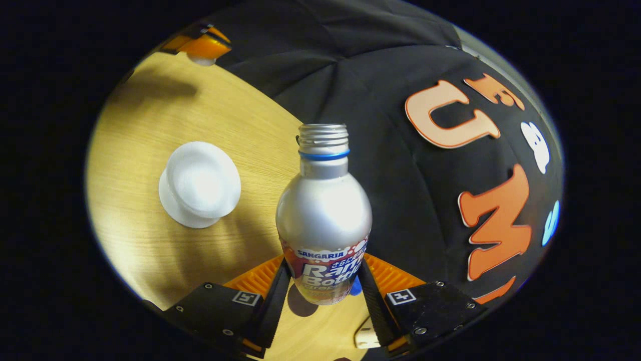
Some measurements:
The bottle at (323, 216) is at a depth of 0.073 metres.
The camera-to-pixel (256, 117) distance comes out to 0.377 metres.
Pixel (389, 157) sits 0.447 metres from the camera.
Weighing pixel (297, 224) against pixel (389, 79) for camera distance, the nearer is pixel (297, 224).
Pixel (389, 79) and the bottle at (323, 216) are 0.652 metres apart.
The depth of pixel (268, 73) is 0.538 metres.
